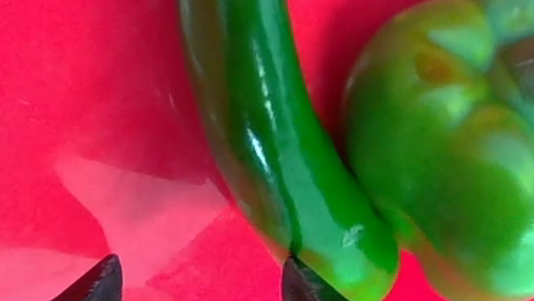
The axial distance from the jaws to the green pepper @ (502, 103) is 2.0 cm.
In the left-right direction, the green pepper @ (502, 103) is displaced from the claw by 7.3 cm to the right.
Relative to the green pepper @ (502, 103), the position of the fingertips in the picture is lower.
